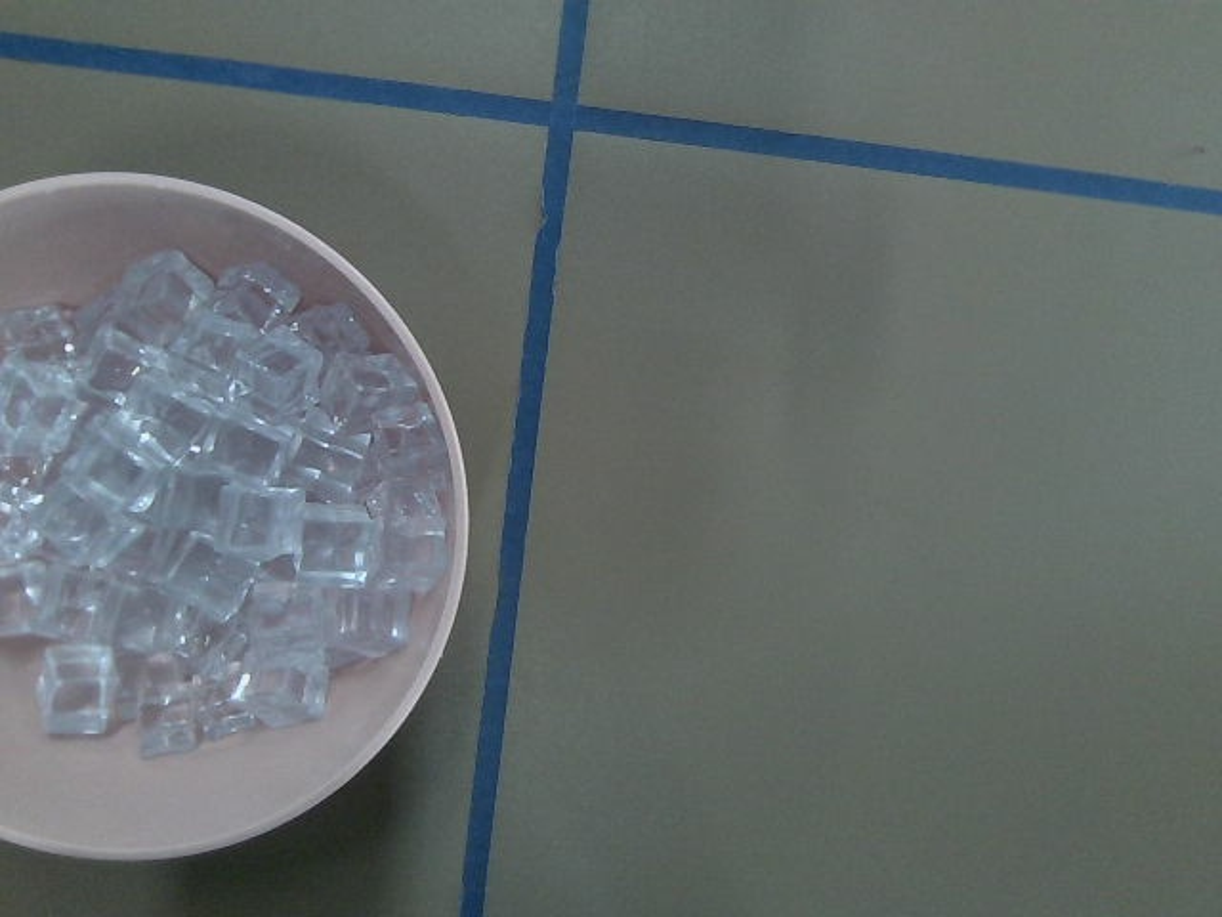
Question: Is the bowl at (79,797) less or more of a hazard to an arm working on the right side of the view than to one on the left?
(A) less
(B) more
Answer: (A)

Question: Would the centre of the photo get closer to the ice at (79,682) if the ice were nudged slightly rightward?
(A) yes
(B) no
Answer: (A)

Question: Turning the camera which way, left or right, would succeed in moving the bowl at (79,797) toward the centre of the frame?
(A) left
(B) right
Answer: (A)

